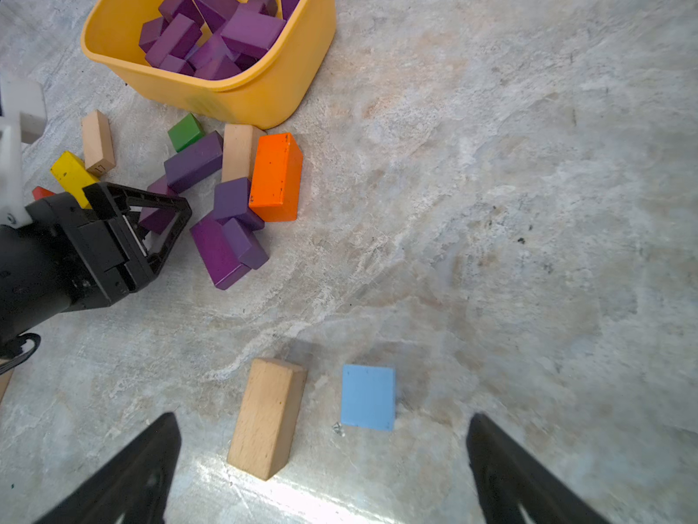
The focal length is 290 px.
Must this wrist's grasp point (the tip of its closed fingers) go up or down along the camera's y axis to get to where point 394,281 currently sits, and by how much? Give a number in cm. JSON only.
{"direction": "up", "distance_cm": 3.6}

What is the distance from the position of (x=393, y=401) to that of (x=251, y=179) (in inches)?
8.16

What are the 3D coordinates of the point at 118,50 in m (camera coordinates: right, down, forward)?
(-0.254, -0.217, 0.306)

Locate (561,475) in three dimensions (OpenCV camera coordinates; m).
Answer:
(0.127, 0.120, 0.186)

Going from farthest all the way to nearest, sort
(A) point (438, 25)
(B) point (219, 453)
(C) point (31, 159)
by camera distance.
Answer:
1. (C) point (31, 159)
2. (A) point (438, 25)
3. (B) point (219, 453)

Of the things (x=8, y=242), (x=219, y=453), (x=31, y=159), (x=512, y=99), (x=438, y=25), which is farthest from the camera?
(x=31, y=159)

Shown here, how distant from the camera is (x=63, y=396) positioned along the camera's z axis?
0.882 feet

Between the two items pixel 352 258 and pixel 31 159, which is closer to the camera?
pixel 352 258

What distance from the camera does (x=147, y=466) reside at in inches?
2.99

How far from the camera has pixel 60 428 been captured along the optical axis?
0.260 m

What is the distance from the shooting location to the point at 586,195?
224 mm

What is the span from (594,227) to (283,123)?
0.275 meters

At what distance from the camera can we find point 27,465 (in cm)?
25.6

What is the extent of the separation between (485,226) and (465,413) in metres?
0.126

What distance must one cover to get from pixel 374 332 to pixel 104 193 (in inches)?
8.79

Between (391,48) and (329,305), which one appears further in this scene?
(391,48)

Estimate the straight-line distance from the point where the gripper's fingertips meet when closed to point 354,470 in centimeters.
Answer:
14.1

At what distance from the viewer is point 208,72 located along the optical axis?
289mm

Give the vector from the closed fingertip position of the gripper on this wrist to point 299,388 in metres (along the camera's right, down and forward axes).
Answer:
(-0.032, 0.037, 0.122)

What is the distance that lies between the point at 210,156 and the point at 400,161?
18.1cm

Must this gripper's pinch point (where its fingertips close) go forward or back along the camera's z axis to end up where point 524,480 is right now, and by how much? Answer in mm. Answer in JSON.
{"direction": "back", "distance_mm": 25}

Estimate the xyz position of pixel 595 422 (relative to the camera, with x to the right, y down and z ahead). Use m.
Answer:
(0.149, 0.091, 0.189)

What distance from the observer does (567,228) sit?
221mm

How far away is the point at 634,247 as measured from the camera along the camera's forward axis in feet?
0.688

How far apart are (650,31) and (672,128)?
0.271ft

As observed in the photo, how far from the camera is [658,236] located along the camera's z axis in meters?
0.209
